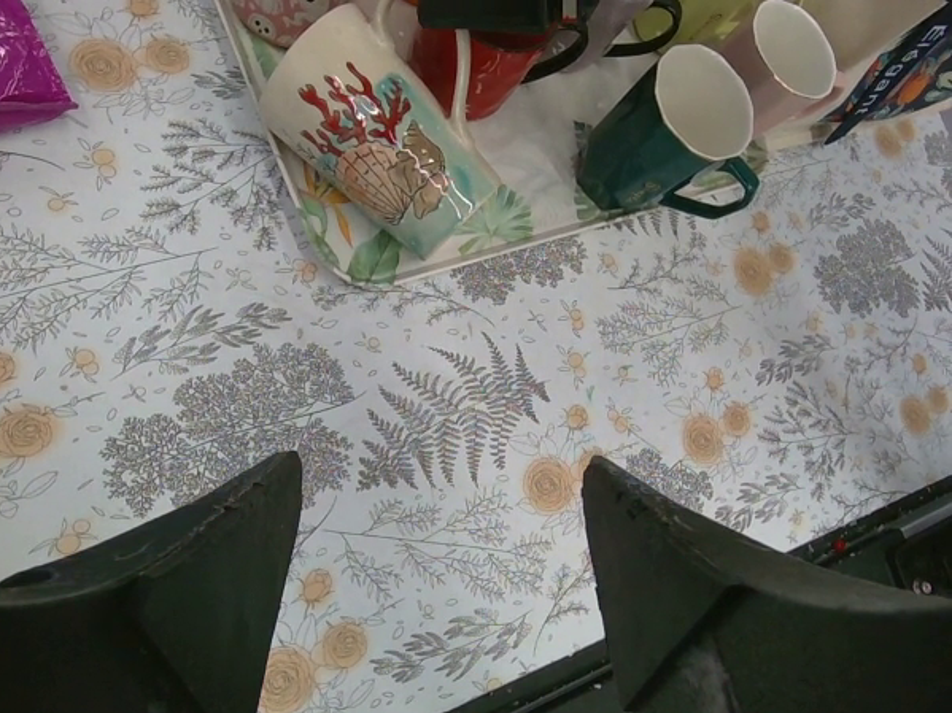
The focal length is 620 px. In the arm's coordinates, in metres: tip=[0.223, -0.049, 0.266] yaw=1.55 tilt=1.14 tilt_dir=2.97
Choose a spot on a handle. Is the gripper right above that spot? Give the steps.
Handle: pixel (735, 167)
Going straight down, the gripper lands at: (306, 514)
Gap right in the image ≈ 0.261 m
Gap up in the image ≈ 0.238 m
Image right, in the arm's axes = (cos(yaw), sin(yaw)) = (cos(1.55), sin(1.55)) = (0.021, 1.000)
Image up, in the arm's axes = (-sin(yaw), cos(yaw)) = (-1.000, 0.021)
Move = gap right × image right + gap up × image up = 0.261 × (0.021, 1.000) + 0.238 × (-1.000, 0.021) = (-0.233, 0.266) m
Target = tip + move = (0.223, -0.049) + (-0.233, 0.266) = (-0.010, 0.217) m
Distance to move = √((-0.233)² + 0.266²) = 0.354 m
Lined up (within 0.02 m)? 0.354 ≥ 0.02, so no
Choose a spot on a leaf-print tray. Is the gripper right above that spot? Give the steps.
Leaf-print tray: pixel (530, 142)
Going straight down, the gripper lands at: (306, 514)
Gap right in the image ≈ 0.153 m
Gap up in the image ≈ 0.296 m
Image right, in the arm's axes = (cos(yaw), sin(yaw)) = (cos(1.55), sin(1.55)) = (0.021, 1.000)
Image up, in the arm's axes = (-sin(yaw), cos(yaw)) = (-1.000, 0.021)
Move = gap right × image right + gap up × image up = 0.153 × (0.021, 1.000) + 0.296 × (-1.000, 0.021) = (-0.293, 0.159) m
Target = tip + move = (0.223, -0.049) + (-0.293, 0.159) = (-0.070, 0.110) m
Distance to move = √((-0.293)² + 0.159²) = 0.333 m
Lined up (within 0.02 m)? 0.333 ≥ 0.02, so no
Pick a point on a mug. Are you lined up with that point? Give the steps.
Mug: pixel (622, 175)
Going straight down, the gripper lands at: (306, 514)
Gap right in the image ≈ 0.203 m
Gap up in the image ≈ 0.247 m
Image right, in the arm's axes = (cos(yaw), sin(yaw)) = (cos(1.55), sin(1.55)) = (0.021, 1.000)
Image up, in the arm's axes = (-sin(yaw), cos(yaw)) = (-1.000, 0.021)
Move = gap right × image right + gap up × image up = 0.203 × (0.021, 1.000) + 0.247 × (-1.000, 0.021) = (-0.243, 0.208) m
Target = tip + move = (0.223, -0.049) + (-0.243, 0.208) = (-0.020, 0.159) m
Distance to move = √((-0.243)² + 0.208²) = 0.320 m
Lined up (within 0.02 m)? 0.320 ≥ 0.02, so no
